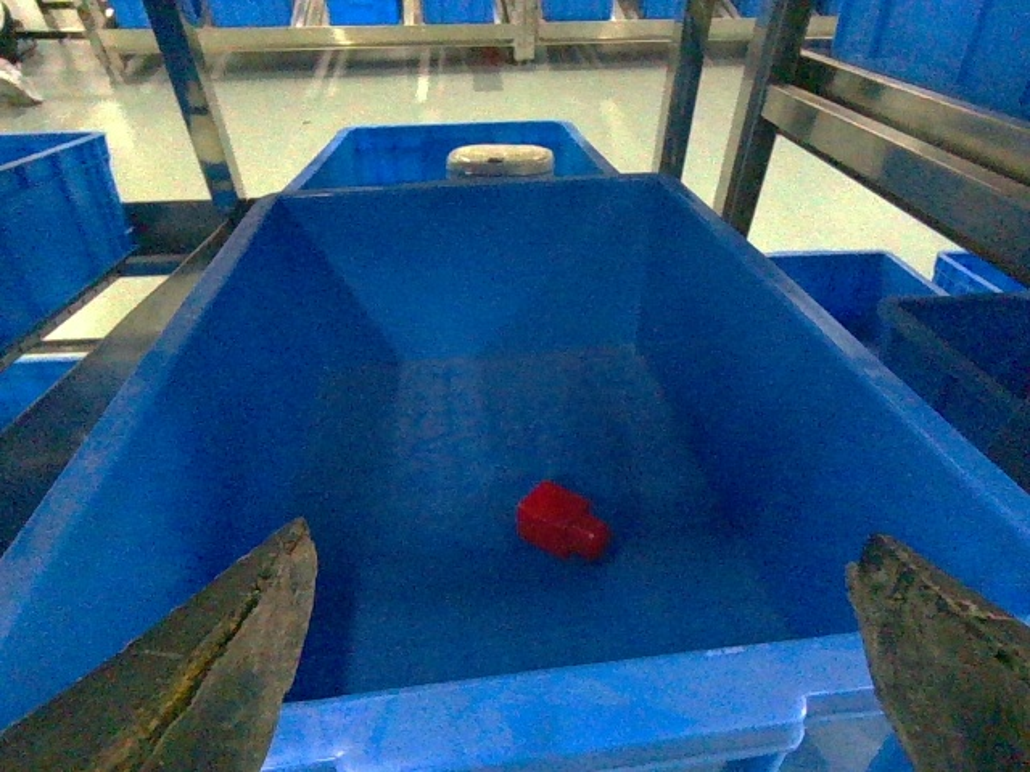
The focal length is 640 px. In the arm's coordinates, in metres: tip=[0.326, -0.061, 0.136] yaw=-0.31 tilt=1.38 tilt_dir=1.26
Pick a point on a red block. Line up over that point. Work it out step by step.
Red block: at (562, 521)
Spot straight below the gripper: (562, 750)
Error right in the picture ≈ 0.012 m
Error up in the picture ≈ 0.198 m
Picture right, in the arm's axes = (cos(yaw), sin(yaw)) = (cos(-0.31), sin(-0.31)) = (0.952, -0.305)
Picture up, in the arm's axes = (-sin(yaw), cos(yaw)) = (0.305, 0.952)
Move = error right × picture right + error up × picture up = 0.012 × (0.952, -0.305) + 0.198 × (0.305, 0.952) = (0.072, 0.185) m
New position = tip + move = (0.326, -0.061) + (0.072, 0.185) = (0.398, 0.124) m
Distance to move = √(0.072² + 0.185²) = 0.199 m
Already lined up (within 0.02 m)? 0.199 ≥ 0.02, so no
